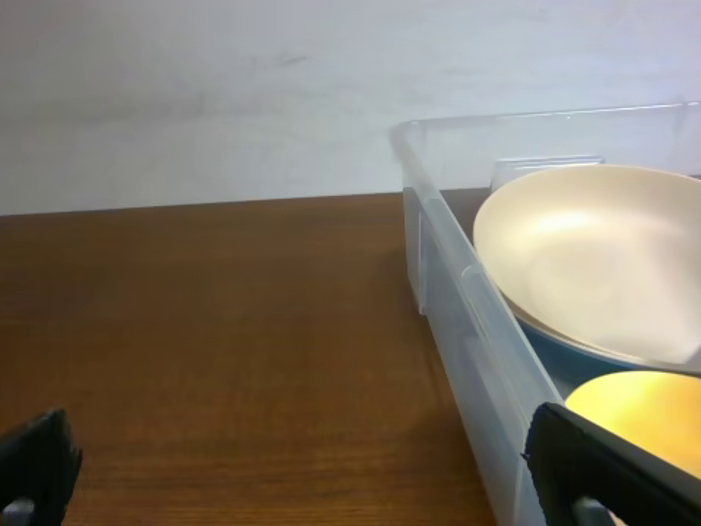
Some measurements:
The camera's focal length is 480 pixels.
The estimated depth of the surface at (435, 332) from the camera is 37.6 cm.
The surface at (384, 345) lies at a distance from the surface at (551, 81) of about 39.8 cm.
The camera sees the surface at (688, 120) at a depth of 41.5 cm.
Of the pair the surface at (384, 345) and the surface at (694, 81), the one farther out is the surface at (694, 81).
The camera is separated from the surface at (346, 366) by 35.5 cm.
